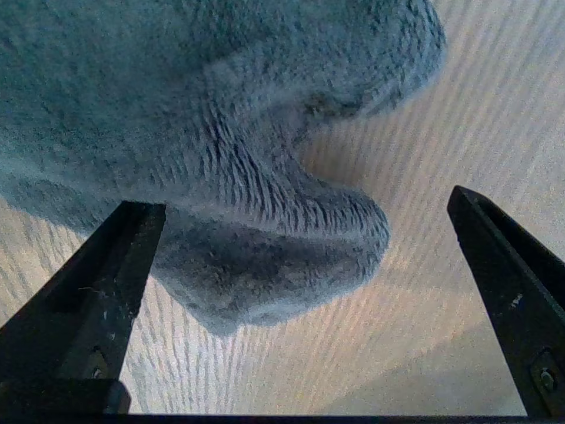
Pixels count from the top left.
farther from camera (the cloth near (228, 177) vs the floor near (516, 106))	the floor
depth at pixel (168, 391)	9.5 inches
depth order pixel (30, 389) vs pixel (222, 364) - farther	pixel (222, 364)
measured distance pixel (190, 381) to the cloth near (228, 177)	6.9 inches
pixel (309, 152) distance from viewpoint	5.6 inches
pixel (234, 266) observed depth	5.3 inches
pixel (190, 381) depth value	9.3 inches
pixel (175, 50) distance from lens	4.0 inches
